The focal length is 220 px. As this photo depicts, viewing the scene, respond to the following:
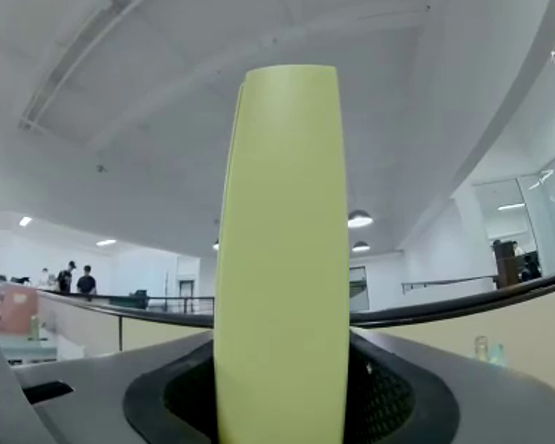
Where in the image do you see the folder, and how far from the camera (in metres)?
(282, 286), 0.072 metres

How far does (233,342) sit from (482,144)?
246.0 cm

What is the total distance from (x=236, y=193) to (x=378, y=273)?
6.29 metres

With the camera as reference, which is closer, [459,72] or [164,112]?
[459,72]

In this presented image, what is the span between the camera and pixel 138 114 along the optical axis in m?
2.68

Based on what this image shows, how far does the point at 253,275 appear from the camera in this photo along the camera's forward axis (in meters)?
0.08

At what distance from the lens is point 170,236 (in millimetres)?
5338

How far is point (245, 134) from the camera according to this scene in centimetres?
9.0

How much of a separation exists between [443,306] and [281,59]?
2764 mm

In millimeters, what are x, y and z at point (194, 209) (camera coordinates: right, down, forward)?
(-1935, -303, 4925)

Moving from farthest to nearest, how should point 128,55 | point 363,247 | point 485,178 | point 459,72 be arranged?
point 363,247
point 485,178
point 128,55
point 459,72

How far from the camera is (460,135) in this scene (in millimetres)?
1707

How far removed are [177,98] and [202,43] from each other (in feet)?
2.77

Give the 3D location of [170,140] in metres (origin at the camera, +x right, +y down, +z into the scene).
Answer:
(-1.720, -1.307, 3.184)

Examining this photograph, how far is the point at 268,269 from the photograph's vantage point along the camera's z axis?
0.07 m

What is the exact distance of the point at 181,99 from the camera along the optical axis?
2.59m

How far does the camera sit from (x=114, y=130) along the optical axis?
9.276 ft

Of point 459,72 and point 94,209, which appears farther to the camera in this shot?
point 94,209
